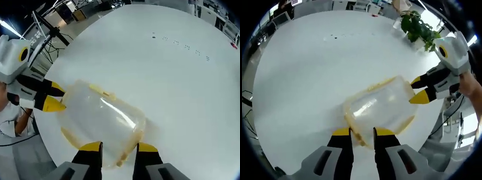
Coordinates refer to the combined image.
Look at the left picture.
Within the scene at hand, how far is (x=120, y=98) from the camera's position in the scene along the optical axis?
0.701ft

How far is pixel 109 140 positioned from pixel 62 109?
10.9 centimetres

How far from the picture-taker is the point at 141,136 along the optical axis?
16.2 centimetres

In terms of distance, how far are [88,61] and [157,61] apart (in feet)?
0.768

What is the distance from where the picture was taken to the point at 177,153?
0.126 metres

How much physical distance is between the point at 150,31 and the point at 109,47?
0.572 ft

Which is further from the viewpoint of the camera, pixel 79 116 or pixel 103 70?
pixel 103 70

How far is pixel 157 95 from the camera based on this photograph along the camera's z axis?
191mm

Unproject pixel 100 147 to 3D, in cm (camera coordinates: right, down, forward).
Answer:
(-2.1, 6.3, 8.5)

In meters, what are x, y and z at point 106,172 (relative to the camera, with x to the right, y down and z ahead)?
(-0.030, 0.192, 0.146)

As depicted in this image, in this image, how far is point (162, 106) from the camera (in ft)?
0.585

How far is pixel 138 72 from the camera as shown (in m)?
0.229

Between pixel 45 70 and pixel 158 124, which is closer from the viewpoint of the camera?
pixel 158 124

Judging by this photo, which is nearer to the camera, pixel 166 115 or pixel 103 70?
pixel 166 115

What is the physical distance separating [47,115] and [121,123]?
12.72 inches

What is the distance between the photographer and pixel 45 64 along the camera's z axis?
127.0 cm

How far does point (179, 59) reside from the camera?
209 mm
